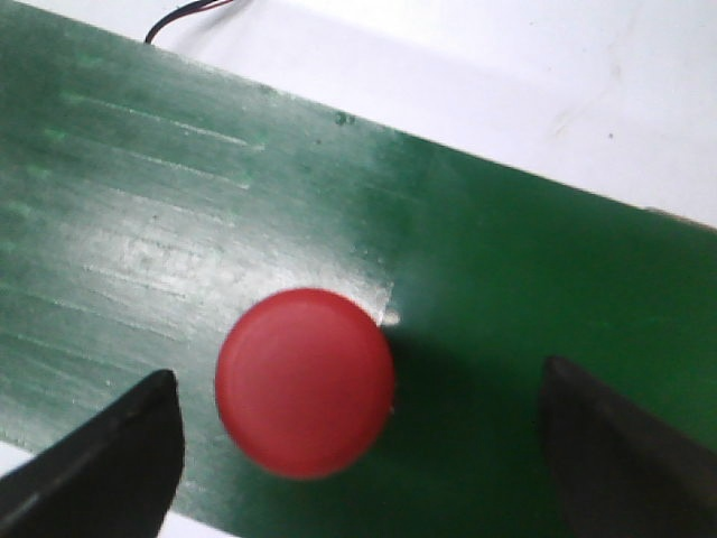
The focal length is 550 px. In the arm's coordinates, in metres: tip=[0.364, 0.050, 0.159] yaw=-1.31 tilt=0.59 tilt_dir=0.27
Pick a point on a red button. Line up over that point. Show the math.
Red button: pixel (305, 381)
Where the gripper would land: (369, 407)
Offset right in the picture: about -0.013 m
Offset up in the picture: about 0.006 m
Picture right, in the arm's axes = (cos(yaw), sin(yaw)) = (cos(-1.31), sin(-1.31)) = (0.258, -0.966)
Picture up, in the arm's axes = (-sin(yaw), cos(yaw)) = (0.966, 0.258)
Move = offset right * picture right + offset up * picture up = -0.013 * (0.258, -0.966) + 0.006 * (0.966, 0.258) = (0.002, 0.014) m
New position = tip + move = (0.364, 0.050) + (0.002, 0.014) = (0.366, 0.064) m
Distance to move = sqrt(0.002^2 + 0.014^2) = 0.014 m
Lined up before moving (within 0.02 m)? 0.014 < 0.02, so yes
